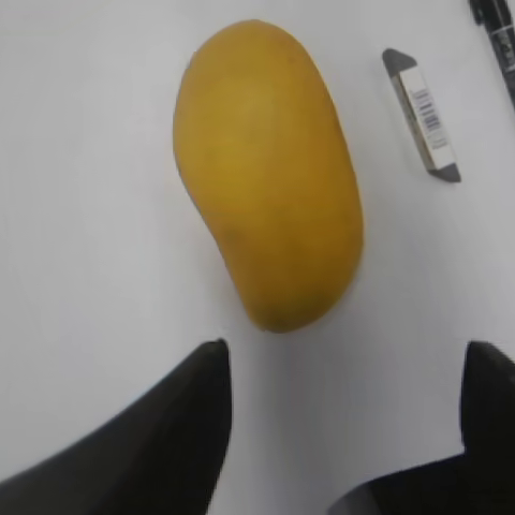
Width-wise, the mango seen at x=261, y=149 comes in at 6.1 centimetres.
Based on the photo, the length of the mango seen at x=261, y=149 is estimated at 10.9 centimetres.
